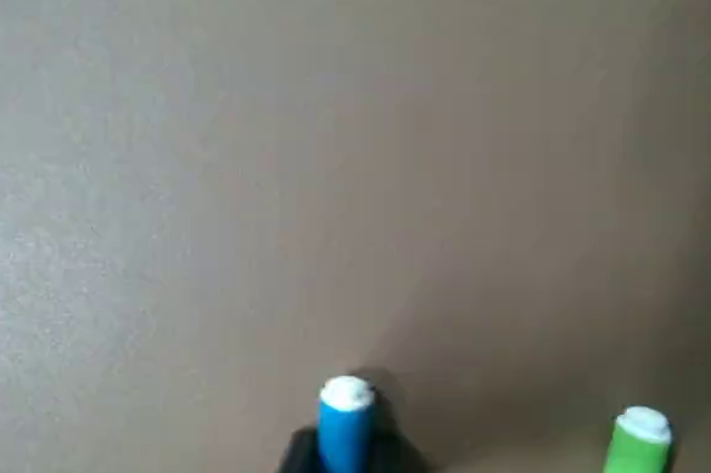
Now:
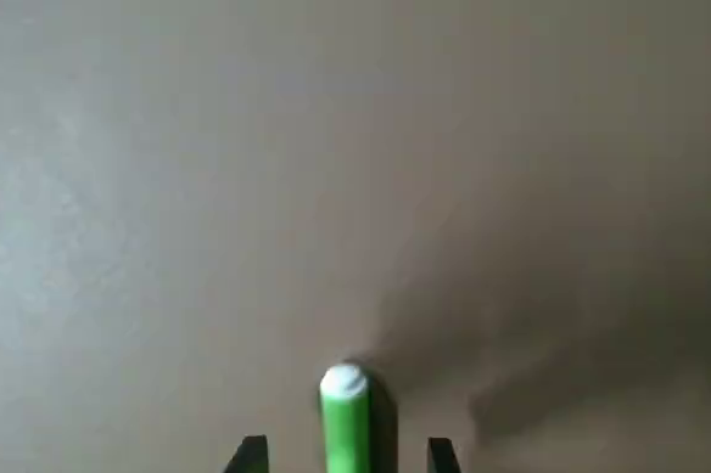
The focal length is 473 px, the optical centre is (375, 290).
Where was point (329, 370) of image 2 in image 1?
[617, 418]
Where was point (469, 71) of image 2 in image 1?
out of view
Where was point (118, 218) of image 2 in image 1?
[435, 230]
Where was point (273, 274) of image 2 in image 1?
[588, 307]
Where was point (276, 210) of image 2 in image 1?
[613, 241]
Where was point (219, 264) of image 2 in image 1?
[532, 292]
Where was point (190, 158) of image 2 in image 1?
[538, 176]
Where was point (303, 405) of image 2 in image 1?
[574, 456]
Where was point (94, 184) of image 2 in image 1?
[420, 191]
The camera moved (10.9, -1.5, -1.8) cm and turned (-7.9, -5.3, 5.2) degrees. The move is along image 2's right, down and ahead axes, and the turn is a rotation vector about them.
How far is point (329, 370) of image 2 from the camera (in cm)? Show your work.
In image 1: (617, 418)
Lens distortion: small
With the camera's turn undone = (617, 418) rotated by (7.9, 5.3, -5.2) degrees = (676, 330)
Parallax in x = 676 - 329 = 347 px
Pixels from centre = 676 - 375 = 301 px
Depth = (focal length * move right - pixels from centre * move ahead) / parallax = (473 * 10.9 - 301 * (-1.8)) / 347 = (5155.7 - (-541.8)) / 347 = 5697.5 / 347 = 16.4 cm
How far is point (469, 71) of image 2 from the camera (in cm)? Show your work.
In image 1: out of view, so can't triangulate
Depth ~ 12.5 cm
